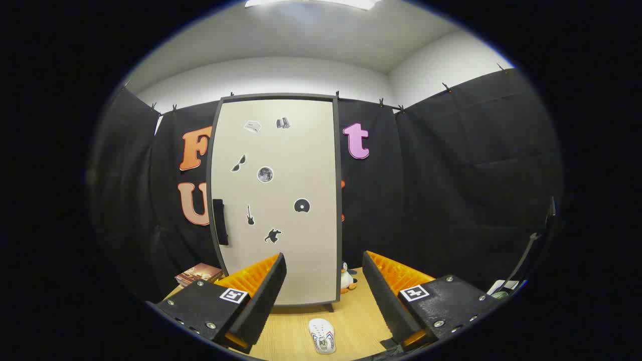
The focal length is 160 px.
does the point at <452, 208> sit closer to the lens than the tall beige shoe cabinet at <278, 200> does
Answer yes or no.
No.
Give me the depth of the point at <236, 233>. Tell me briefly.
About 399 millimeters from the camera.
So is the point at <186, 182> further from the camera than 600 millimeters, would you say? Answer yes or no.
Yes.
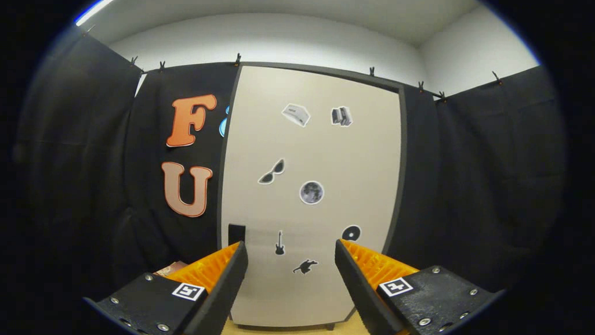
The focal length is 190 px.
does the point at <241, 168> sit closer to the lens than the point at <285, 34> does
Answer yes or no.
Yes.
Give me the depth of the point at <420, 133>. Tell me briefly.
About 858 millimeters from the camera.
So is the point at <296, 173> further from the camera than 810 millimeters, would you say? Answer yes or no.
No.
